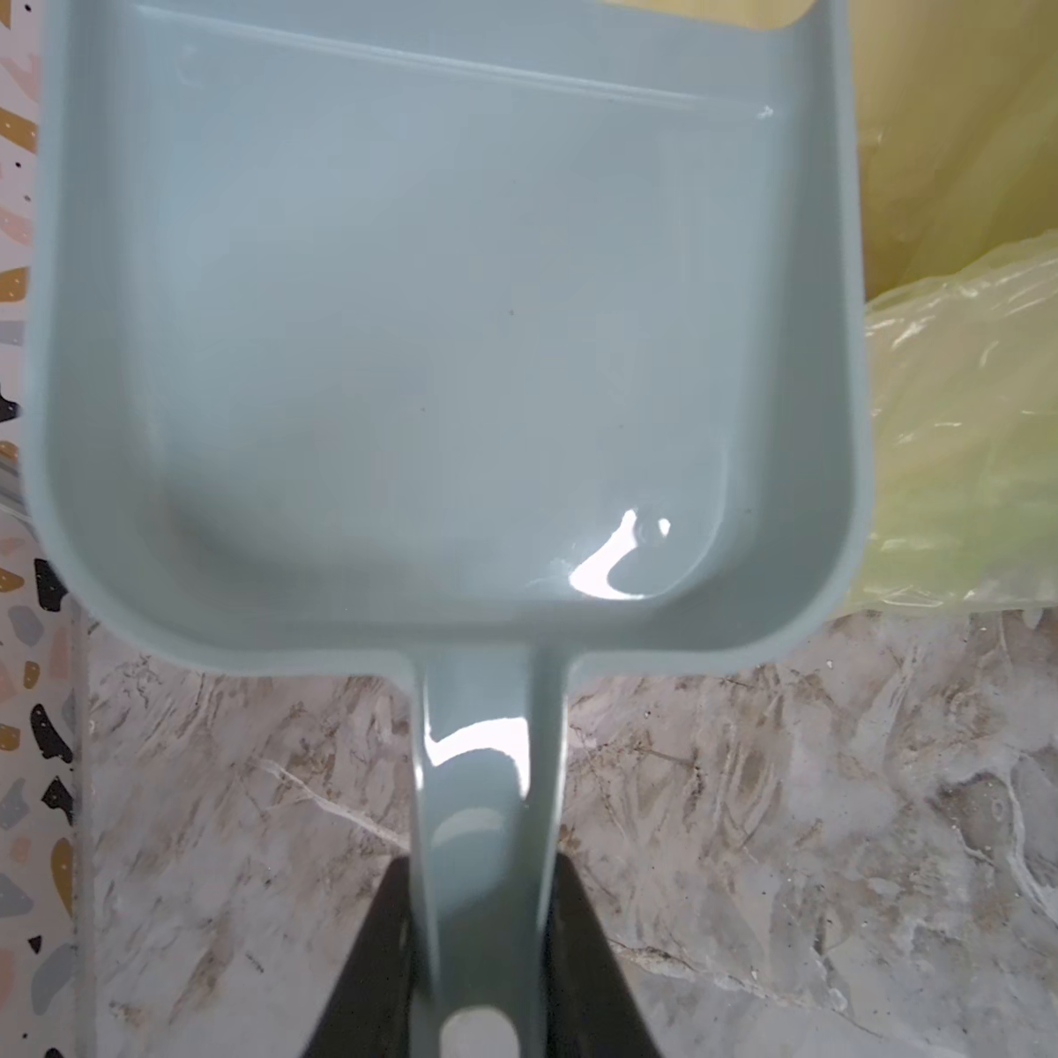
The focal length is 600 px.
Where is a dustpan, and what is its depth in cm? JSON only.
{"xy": [444, 387], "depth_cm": 10.1}
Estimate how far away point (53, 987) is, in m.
0.448
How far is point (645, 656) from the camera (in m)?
0.082
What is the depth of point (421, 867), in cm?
7.8
